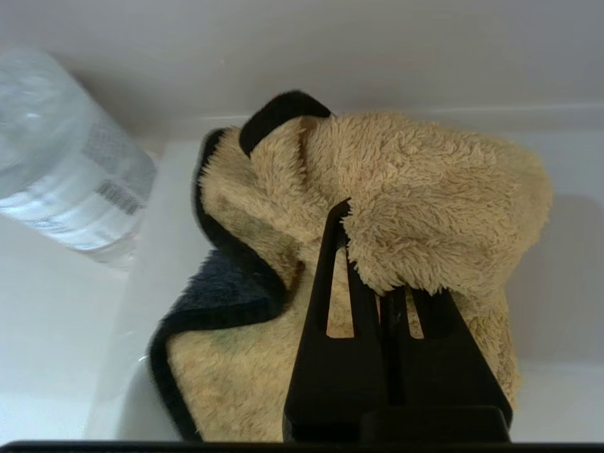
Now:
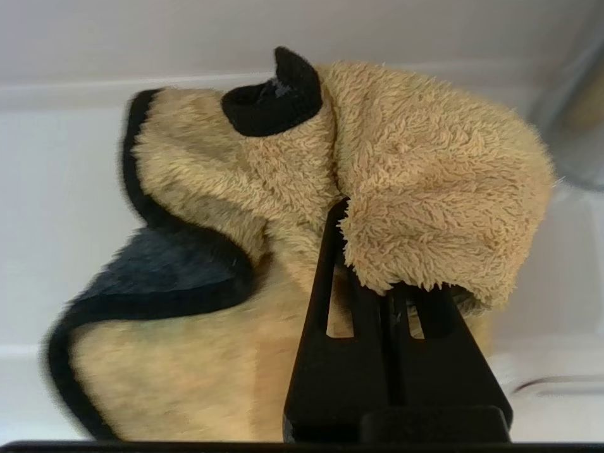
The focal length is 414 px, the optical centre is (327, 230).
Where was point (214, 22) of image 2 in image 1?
[485, 41]
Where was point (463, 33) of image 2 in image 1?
out of view
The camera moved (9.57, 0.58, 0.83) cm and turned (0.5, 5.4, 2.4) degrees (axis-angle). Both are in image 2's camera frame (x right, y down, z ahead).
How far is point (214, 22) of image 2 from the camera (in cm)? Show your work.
In image 1: (485, 41)
Lens distortion: small
Without the rotation = (485, 41) rotated by (-0.5, -5.4, -2.4) degrees = (434, 45)
Parallax in x = 434 − 214 = 220 px
Pixels from centre = 434 − 327 = 107 px
Depth = (focal length × move right − pixels from centre × move ahead) / parallax = (414 × 9.57 − 107 × 0.83) / 220 = (3961.98 − 88.81) / 220 = 3873.17 / 220 = 17.6 cm
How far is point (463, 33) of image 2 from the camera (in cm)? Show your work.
In image 1: out of view, so can't triangulate
Estimated depth ≈ 18.1 cm
